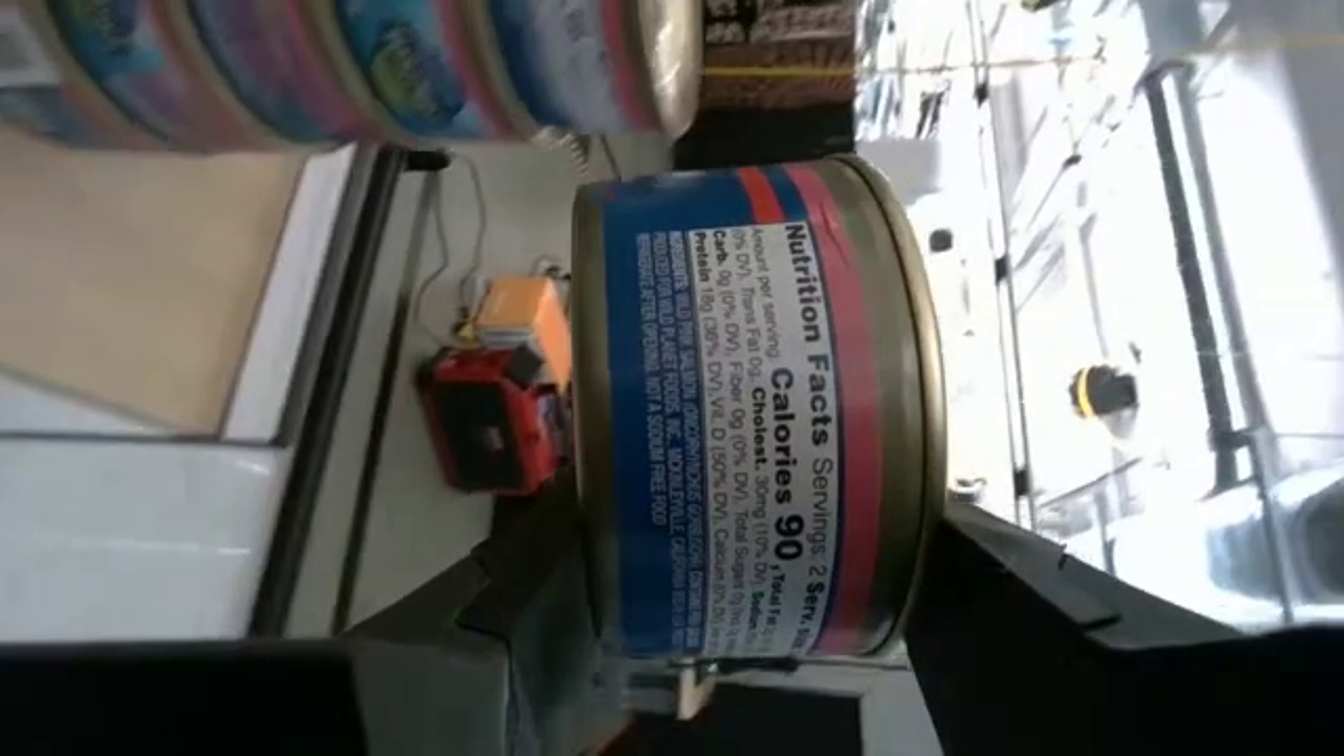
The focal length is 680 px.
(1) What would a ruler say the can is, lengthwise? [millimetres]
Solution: 70 millimetres
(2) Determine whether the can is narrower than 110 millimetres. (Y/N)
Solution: Y
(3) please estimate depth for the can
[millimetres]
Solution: 82 millimetres
